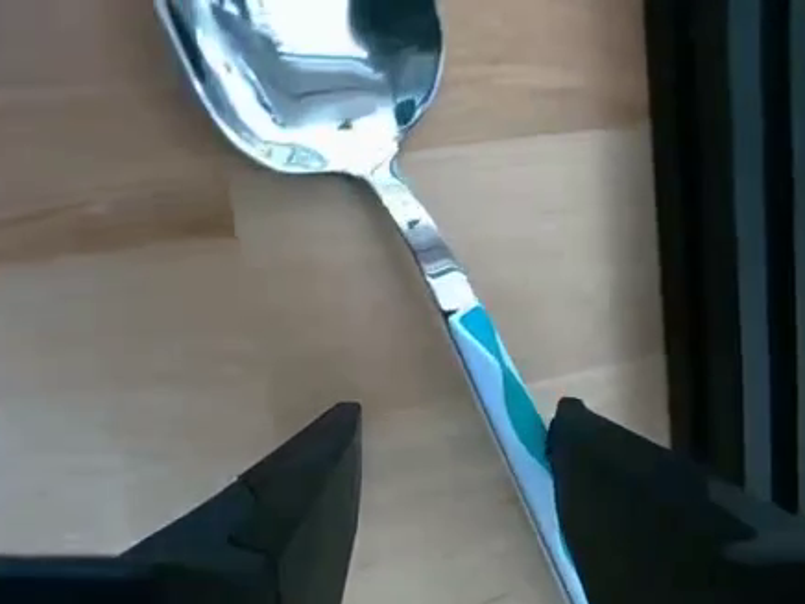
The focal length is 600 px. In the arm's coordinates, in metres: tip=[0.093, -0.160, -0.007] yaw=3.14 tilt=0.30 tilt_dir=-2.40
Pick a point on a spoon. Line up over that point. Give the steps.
Spoon: pixel (381, 128)
Where the gripper would land: (457, 418)
Gap right in the image ≈ -0.016 m
Gap up in the image ≈ 0.054 m
Image right, in the arm's axes = (cos(yaw), sin(yaw)) = (cos(3.14), sin(3.14)) = (-1.000, 0.002)
Image up, in the arm's axes = (-sin(yaw), cos(yaw)) = (-0.002, -1.000)
Move = gap right × image right + gap up × image up = -0.016 × (-1.000, 0.002) + 0.054 × (-0.002, -1.000) = (0.016, -0.054) m
Goal = tip + move = (0.093, -0.160) + (0.016, -0.054) = (0.109, -0.214) m
Distance to move = √(0.016² + (-0.054)²) = 0.056 m
Lined up already (within 0.02 m)? 0.056 ≥ 0.02, so no
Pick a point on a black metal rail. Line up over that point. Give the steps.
Black metal rail: pixel (754, 277)
Where the gripper would land: (457, 418)
Gap right in the image ≈ 0.053 m
Gap up in the image ≈ 0.028 m
Image right, in the arm's axes = (cos(yaw), sin(yaw)) = (cos(3.14), sin(3.14)) = (-1.000, 0.002)
Image up, in the arm's axes = (-sin(yaw), cos(yaw)) = (-0.002, -1.000)
Move = gap right × image right + gap up × image up = 0.053 × (-1.000, 0.002) + 0.028 × (-0.002, -1.000) = (-0.053, -0.028) m
Goal = tip + move = (0.093, -0.160) + (-0.053, -0.028) = (0.040, -0.188) m
Distance to move = √((-0.053)² + (-0.028)²) = 0.060 m
Lined up already (within 0.02 m)? 0.060 ≥ 0.02, so no
